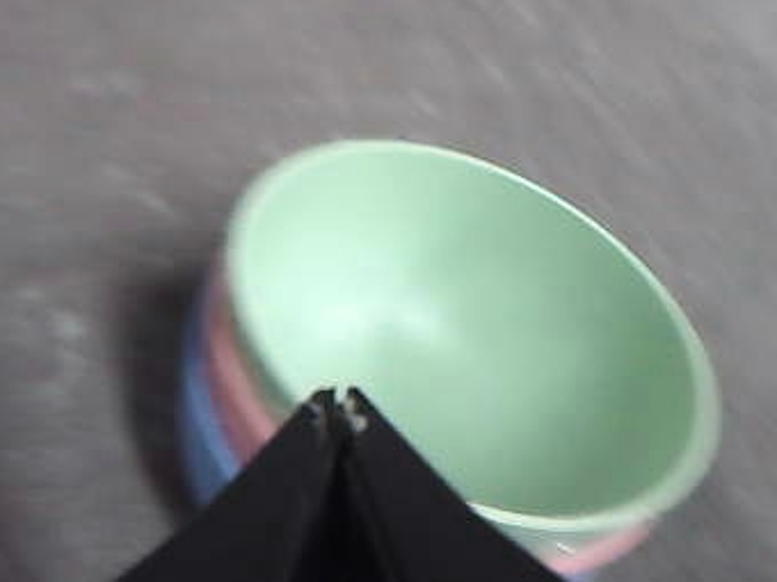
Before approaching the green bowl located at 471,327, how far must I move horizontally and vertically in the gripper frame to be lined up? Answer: 0.051 meters to the right, 0.107 meters down
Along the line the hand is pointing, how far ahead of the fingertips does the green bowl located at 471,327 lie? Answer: 0.239 meters
